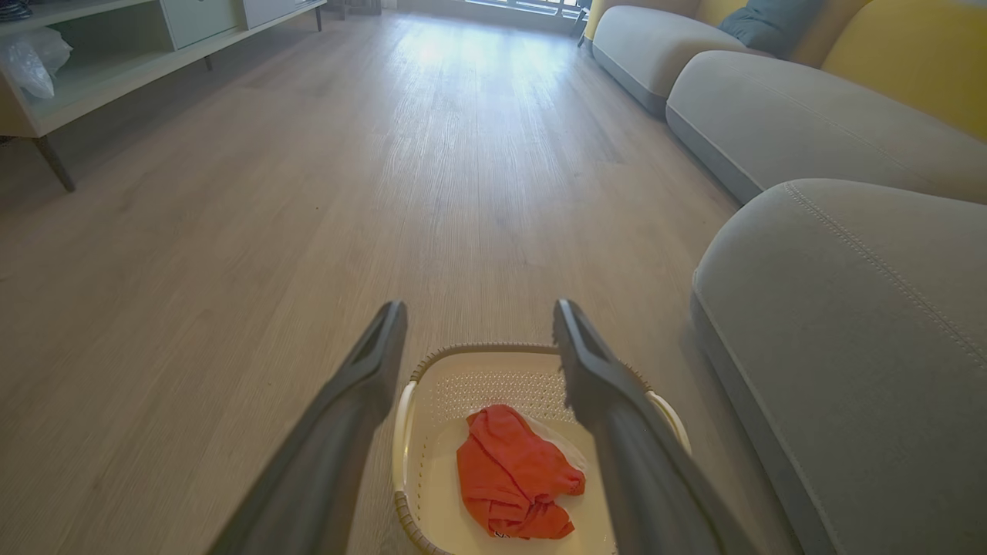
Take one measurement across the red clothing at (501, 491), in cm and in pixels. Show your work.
True span ~ 13.2 cm
Edges: (475, 519), (550, 442)
Apparent span = sqrt((550 - 475)**2 + (519 - 442)**2) = 107 px
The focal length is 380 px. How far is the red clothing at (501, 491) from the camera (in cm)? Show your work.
Distance from the camera = focal length * true span / apparent span = 380 * 13.2 / 107 = 46.9 cm
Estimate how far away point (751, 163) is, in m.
1.114
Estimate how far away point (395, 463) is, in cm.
34.9
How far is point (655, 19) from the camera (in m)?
1.836
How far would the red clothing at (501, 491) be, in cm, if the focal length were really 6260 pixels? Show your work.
Distance from the camera = focal length * true span / apparent span = 6260 * 13.2 / 107 = 772.3 cm
